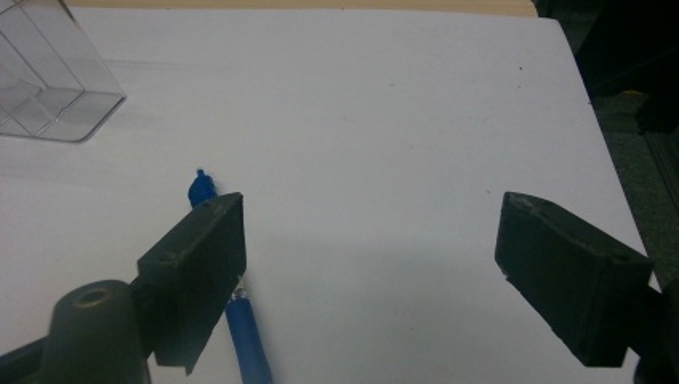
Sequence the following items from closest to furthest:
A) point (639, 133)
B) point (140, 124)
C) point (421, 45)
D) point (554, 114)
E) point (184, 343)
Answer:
point (184, 343)
point (554, 114)
point (140, 124)
point (421, 45)
point (639, 133)

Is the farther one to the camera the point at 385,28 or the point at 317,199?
the point at 385,28

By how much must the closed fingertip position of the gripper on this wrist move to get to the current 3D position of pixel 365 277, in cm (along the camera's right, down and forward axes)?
(0.4, 3.6, 5.8)

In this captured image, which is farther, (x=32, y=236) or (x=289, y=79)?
(x=289, y=79)

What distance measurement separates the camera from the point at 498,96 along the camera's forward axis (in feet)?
0.810

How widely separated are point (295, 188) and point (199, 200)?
56 mm

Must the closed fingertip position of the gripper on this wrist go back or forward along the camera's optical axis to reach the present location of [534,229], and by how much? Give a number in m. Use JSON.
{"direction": "back", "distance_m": 0.029}

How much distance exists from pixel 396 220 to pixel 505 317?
6.9 centimetres

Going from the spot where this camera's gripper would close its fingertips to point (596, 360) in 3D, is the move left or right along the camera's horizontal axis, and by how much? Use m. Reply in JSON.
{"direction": "right", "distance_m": 0.042}

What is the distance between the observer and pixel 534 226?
8.3cm

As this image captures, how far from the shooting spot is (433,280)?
16.7 centimetres

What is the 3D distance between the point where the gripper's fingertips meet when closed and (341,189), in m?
0.094

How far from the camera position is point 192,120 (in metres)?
0.257

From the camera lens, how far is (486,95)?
0.249 meters

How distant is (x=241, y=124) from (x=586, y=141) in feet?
0.747

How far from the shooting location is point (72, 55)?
0.237m

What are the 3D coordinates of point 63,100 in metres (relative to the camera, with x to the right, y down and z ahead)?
(-0.186, -0.062, 0.233)

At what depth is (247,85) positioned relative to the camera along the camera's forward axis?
280mm

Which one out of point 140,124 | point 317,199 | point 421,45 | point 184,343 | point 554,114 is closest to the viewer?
point 184,343

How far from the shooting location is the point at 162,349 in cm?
6.6

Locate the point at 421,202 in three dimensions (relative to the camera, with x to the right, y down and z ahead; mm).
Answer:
(47, 6, 195)

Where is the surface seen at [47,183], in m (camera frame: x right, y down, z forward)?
(-0.193, -0.005, 0.229)

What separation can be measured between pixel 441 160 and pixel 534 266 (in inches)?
5.33

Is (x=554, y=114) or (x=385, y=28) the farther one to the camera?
(x=385, y=28)

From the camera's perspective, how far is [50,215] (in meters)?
0.211

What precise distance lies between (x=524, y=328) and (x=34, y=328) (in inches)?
8.97

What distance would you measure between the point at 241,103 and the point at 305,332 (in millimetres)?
180
